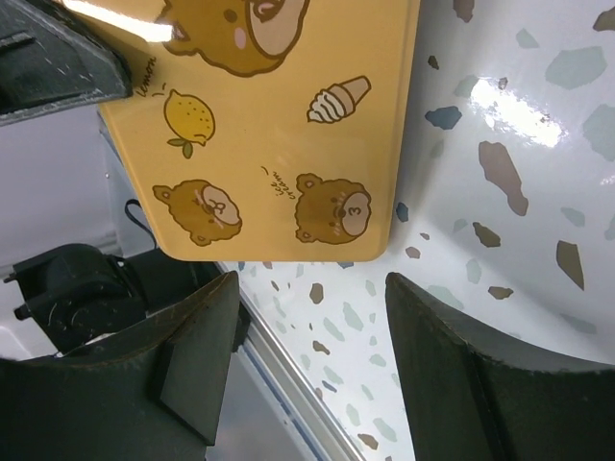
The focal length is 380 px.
| closer to camera (the surface at x=396, y=246 vs the surface at x=471, y=131) | the surface at x=471, y=131 |
| the surface at x=259, y=427 depth | 42.1 cm |
| the surface at x=146, y=262 compared to the surface at x=291, y=180, nearer | the surface at x=291, y=180 |
| the surface at x=357, y=17 depth estimate | 11.4 cm |
| the surface at x=160, y=70 distance from lens | 12.7 cm |
